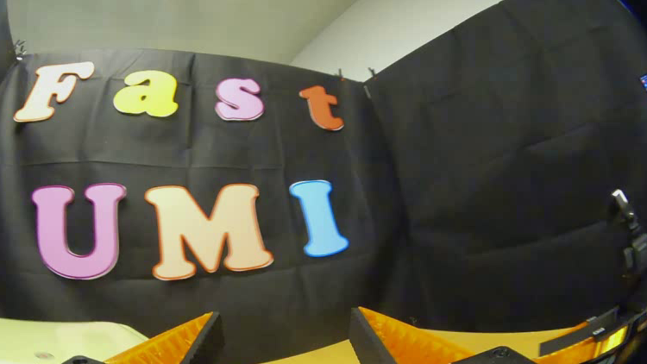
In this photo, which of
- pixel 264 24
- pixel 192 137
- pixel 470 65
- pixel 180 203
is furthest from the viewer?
pixel 264 24

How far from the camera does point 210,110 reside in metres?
0.859

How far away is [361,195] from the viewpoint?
97.1 cm

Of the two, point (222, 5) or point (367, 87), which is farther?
point (222, 5)

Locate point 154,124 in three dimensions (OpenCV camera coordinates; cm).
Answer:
(-52.0, -21.0, 72.0)

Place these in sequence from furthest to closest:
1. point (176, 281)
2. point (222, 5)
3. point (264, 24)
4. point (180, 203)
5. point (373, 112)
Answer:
point (264, 24)
point (222, 5)
point (373, 112)
point (180, 203)
point (176, 281)

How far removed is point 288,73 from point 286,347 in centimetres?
121.0

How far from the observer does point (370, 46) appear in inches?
61.01

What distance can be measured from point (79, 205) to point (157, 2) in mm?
1922

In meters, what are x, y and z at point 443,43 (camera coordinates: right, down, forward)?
(0.590, -0.722, 1.037)

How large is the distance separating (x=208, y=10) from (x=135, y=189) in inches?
73.73

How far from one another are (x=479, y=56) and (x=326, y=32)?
1.471 metres

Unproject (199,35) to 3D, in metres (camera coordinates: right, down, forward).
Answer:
(-0.984, -1.424, 1.826)

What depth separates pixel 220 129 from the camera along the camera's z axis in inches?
33.31

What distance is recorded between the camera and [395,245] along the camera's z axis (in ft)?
3.167

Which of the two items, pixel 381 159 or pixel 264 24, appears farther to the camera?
pixel 264 24

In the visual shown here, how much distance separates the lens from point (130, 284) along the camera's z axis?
50.2 centimetres

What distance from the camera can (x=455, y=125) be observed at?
3.161 feet

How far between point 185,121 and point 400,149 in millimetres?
837

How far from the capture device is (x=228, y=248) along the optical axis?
686 millimetres

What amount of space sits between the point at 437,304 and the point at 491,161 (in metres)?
0.610

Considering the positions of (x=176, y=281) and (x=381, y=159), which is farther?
(x=381, y=159)

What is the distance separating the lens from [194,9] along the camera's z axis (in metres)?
1.543
